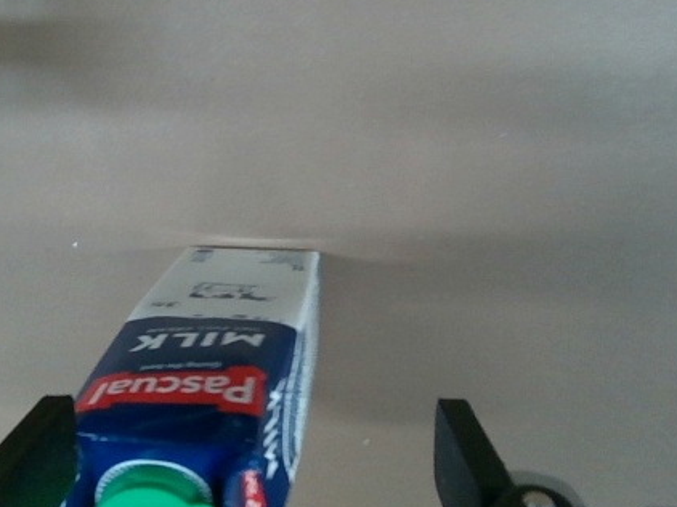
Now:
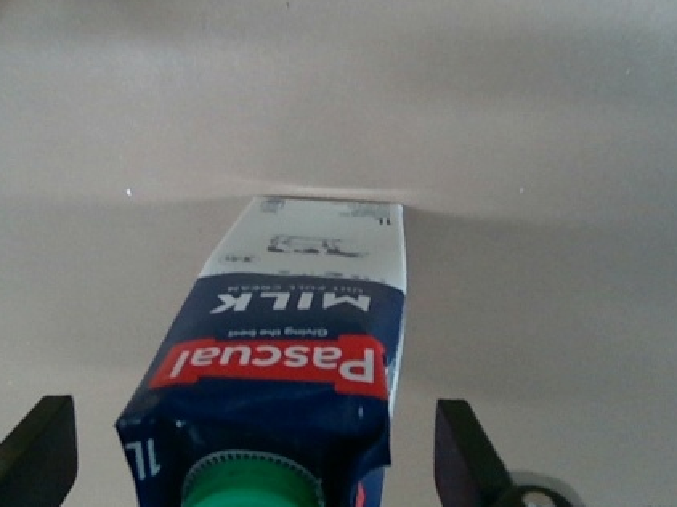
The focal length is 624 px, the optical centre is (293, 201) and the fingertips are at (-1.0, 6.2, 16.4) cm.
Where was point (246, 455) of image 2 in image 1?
[148, 464]
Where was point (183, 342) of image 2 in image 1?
[104, 375]
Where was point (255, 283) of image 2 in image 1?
[172, 325]
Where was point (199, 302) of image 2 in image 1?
[123, 342]
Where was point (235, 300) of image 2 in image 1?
[151, 340]
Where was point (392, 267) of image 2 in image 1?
[292, 308]
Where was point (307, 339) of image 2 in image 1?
[203, 370]
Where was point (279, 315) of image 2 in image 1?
[185, 351]
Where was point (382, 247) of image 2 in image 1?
[290, 291]
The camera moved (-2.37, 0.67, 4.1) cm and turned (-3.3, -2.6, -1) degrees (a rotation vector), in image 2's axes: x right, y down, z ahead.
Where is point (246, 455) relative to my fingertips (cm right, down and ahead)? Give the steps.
Match in image 1: (148, 464)
Lens distortion: small
Corrected for the turn = (148, 464) rotated by (3.3, 2.6, 1) degrees = (176, 418)
Shift in x = 176 − 246 = -70 px
Pixels from centre = 176 − 293 = -117 px
Depth = (focal length × move right − pixels from centre × move ahead) ÷ shift = (624 × (-2.37) − (-117) × 4.1) ÷ (-70) = (-1478.88 − (-479.7)) ÷ (-70) = -999.18 ÷ (-70) = 14.3 cm
Right of the camera = (x − centre x) × depth ÷ focal length = (246 − 293) × 14.3 ÷ 624 = -1.1 cm
Down from the camera = (y − centre y) × depth ÷ focal length = (455 − 201) × 14.3 ÷ 624 = 5.8 cm
Offset = (right, down, depth) − fingertips = (-1.1, 5.8, 14.3) − (-1.0, 6.2, 16.4) = (-0.1, -0.4, -2.1) cm
Between the fingers? yes
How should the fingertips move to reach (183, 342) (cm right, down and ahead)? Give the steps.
Match in image 1: (104, 375)
Lens distortion: small
Corrected for the turn = (104, 375) rotated by (3.3, 2.6, 1) degrees = (134, 332)
Shift in x = 134 − 183 = -49 px
Pixels from centre = 134 − 293 = -159 px
Depth = (focal length × move right − pixels from centre × move ahead) ÷ shift = (624 × (-2.37) − (-159) × 4.1) ÷ (-49) = (-1478.88 − (-651.9)) ÷ (-49) = -826.98 ÷ (-49) = 16.9 cm
Right of the camera = (x − centre x) × depth ÷ focal length = (183 − 293) × 16.9 ÷ 624 = -3.0 cm
Down from the camera = (y − centre y) × depth ÷ focal length = (342 − 201) × 16.9 ÷ 624 = 3.8 cm
Offset = (right, down, depth) − fingertips = (-3.0, 3.8, 16.9) − (-1.0, 6.2, 16.4) = (-2.0, -2.4, 0.5) cm
Between the fingers? no
